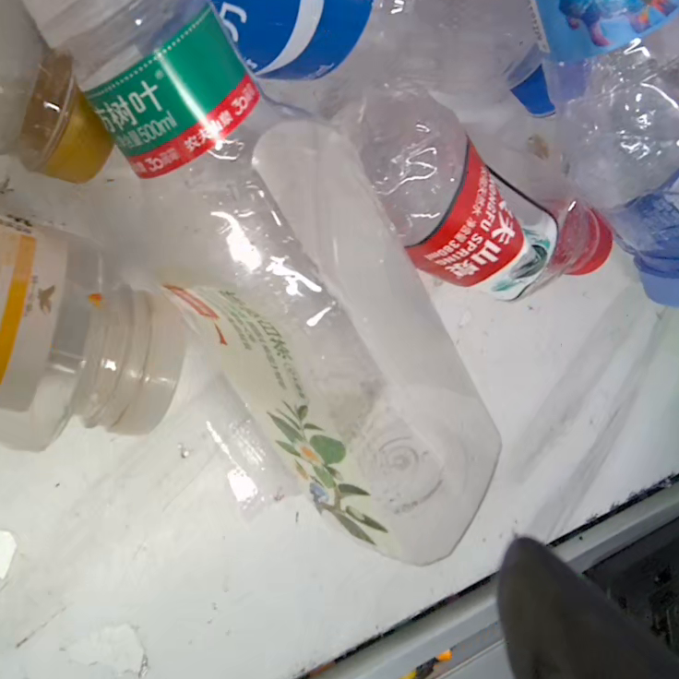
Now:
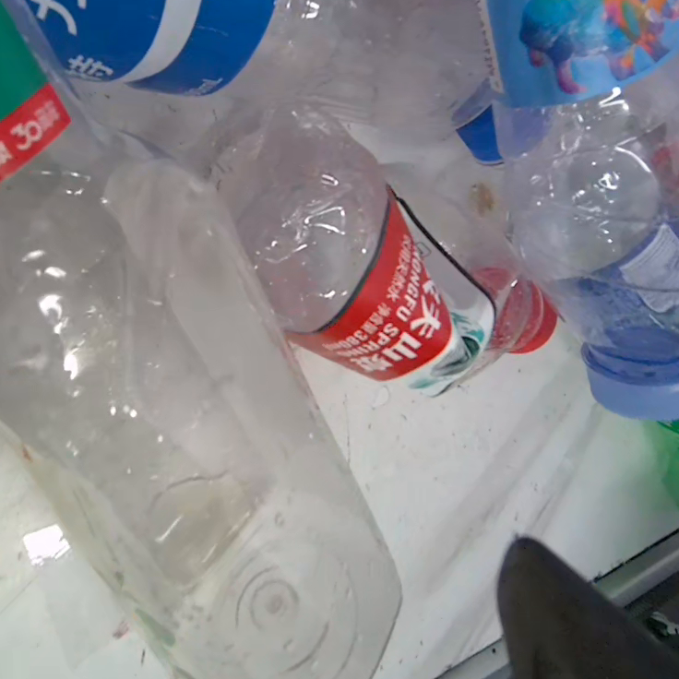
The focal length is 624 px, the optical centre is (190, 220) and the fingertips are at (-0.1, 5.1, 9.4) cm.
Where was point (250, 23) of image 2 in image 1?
[355, 21]
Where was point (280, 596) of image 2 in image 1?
[405, 456]
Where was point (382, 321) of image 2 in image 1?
[470, 232]
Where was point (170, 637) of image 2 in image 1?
[329, 480]
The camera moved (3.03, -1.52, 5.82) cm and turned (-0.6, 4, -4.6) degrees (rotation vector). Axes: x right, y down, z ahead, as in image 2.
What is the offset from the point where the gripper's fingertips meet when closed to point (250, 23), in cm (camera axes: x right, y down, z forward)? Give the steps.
Same point in image 1: (355, 21)
Lens distortion: small
Without the rotation = (355, 21) rotated by (0.6, -4, 4.6) degrees = (325, 29)
Disparity in x = 325 - 250 = 75 px
Pixels from centre = 325 - 190 = 135 px
Depth = (focal length * move right - pixels from centre * move ahead) / disparity = (624 * 3.03 - 135 * 5.82) / 75 = (1890.72 - 785.7) / 75 = 1105.02 / 75 = 14.7 cm
Right of the camera: about 1.4 cm
Down from the camera: about -4.3 cm
Offset = (right, down, depth) - fingertips = (1.4, -4.3, 14.7) - (-0.1, 5.1, 9.4) = (1.5, -9.4, 5.3) cm
Between the fingers? no
